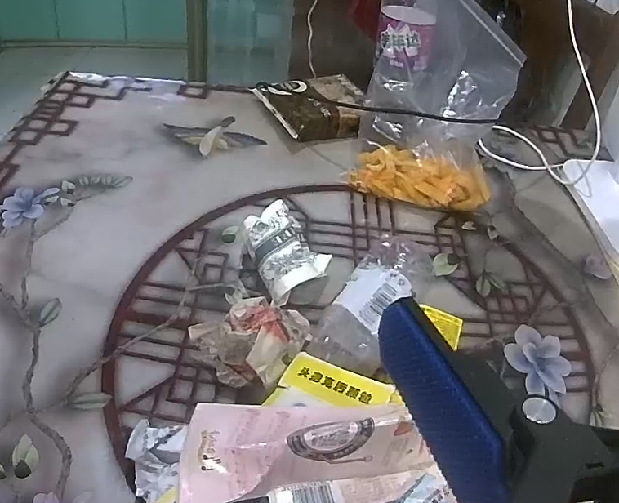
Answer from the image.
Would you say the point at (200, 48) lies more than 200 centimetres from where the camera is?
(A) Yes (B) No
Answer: B
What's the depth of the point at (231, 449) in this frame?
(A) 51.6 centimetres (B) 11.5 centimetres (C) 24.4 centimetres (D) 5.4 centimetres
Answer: C
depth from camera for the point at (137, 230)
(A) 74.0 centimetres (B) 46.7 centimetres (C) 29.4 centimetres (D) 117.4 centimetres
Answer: B
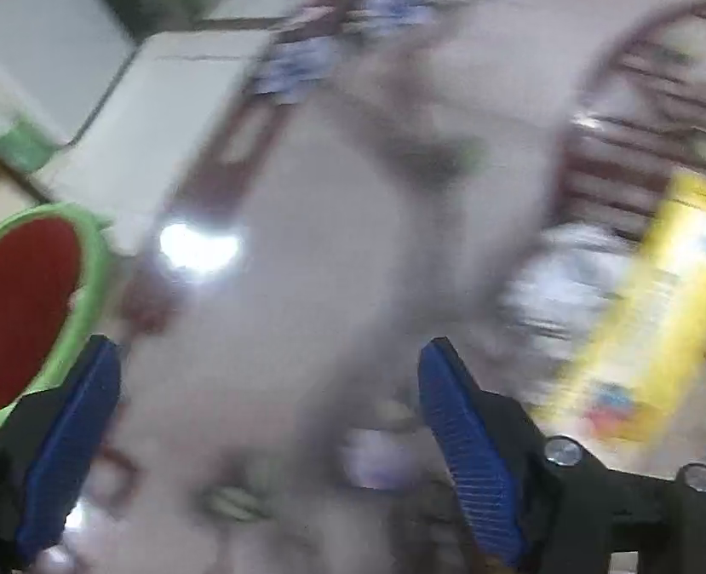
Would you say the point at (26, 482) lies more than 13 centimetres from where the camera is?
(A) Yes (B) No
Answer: B
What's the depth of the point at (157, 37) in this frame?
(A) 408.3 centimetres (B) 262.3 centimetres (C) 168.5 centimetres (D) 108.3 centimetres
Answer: C
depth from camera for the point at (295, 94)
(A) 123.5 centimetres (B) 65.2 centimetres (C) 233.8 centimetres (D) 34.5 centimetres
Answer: D
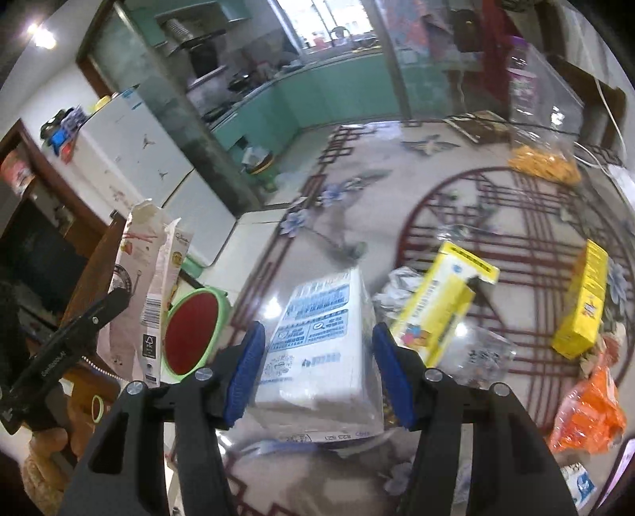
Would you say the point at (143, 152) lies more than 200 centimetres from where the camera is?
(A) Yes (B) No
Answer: B
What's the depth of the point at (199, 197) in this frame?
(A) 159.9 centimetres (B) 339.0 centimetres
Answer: A
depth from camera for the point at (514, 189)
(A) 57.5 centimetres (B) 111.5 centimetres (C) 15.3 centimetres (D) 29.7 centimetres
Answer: D
